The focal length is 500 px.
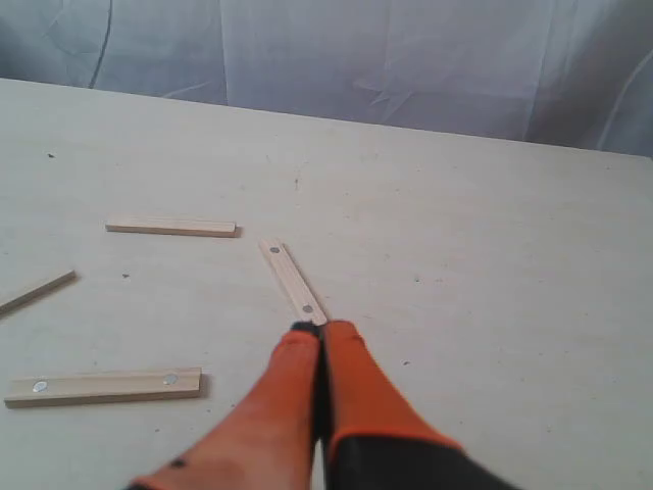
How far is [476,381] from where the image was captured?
341 mm

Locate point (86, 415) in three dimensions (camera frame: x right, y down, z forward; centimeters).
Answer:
(-14.1, 11.4, 29.9)

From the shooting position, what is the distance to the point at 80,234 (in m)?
0.441

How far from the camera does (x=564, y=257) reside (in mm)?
463

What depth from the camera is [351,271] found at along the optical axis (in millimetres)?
425

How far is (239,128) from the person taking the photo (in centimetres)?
65.0

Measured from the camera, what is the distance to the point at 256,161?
57.5 cm

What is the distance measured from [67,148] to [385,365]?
440mm

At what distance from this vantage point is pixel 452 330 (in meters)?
0.378

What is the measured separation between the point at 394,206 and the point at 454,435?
0.254m

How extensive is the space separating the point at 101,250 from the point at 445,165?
0.384 metres

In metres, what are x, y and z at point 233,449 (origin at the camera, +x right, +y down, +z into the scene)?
(-0.012, 0.030, 0.067)

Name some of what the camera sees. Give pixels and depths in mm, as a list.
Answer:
- plain stick (170, 228): 447 mm
- slanted dotted stick (293, 281): 406 mm

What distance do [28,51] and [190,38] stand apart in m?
0.319

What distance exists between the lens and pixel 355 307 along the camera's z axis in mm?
390

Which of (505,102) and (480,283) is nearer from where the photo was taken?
(480,283)

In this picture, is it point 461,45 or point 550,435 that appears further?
point 461,45
